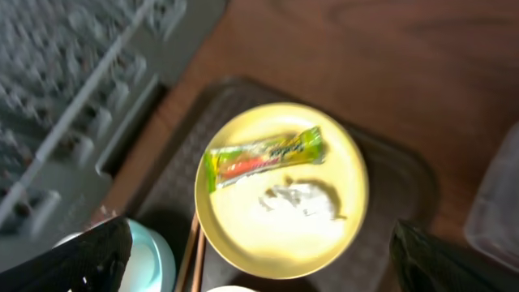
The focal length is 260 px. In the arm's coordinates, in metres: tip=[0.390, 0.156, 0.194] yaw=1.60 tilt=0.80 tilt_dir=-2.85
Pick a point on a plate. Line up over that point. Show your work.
Plate: at (280, 235)
Spot straight below the gripper: (306, 239)
Error right in the picture: about -0.027 m
Error up in the picture: about 0.004 m
Picture right, in the arm's axes = (cos(yaw), sin(yaw)) = (cos(1.60), sin(1.60)) = (-0.029, 1.000)
Picture up, in the arm's axes = (-sin(yaw), cos(yaw)) = (-1.000, -0.029)
Move = error right * picture right + error up * picture up = -0.027 * (-0.029, 1.000) + 0.004 * (-1.000, -0.029) = (-0.003, -0.027) m
Target = tip + move = (0.390, 0.156) + (-0.003, -0.027) = (0.387, 0.129) m
Length of the move = sqrt((-0.003)^2 + (-0.027)^2) = 0.027 m
Lined up before moving (within 0.02 m)? 0.027 >= 0.02, so no
